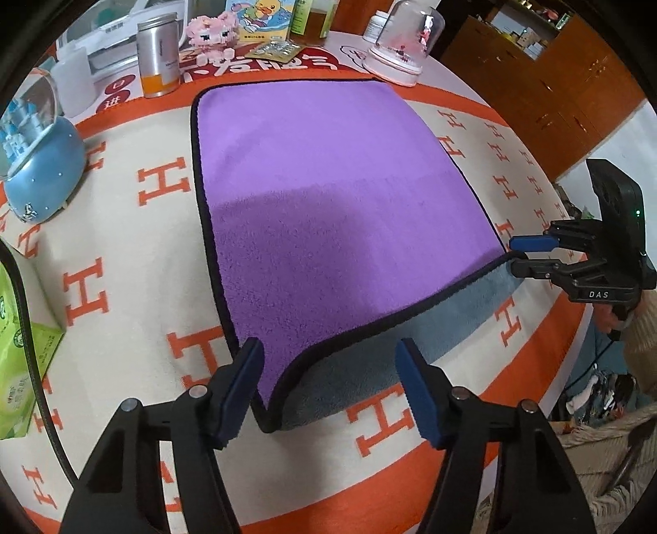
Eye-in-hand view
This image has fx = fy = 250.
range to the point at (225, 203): 6.7 inches
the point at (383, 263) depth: 7.5 inches
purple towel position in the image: (329, 196)
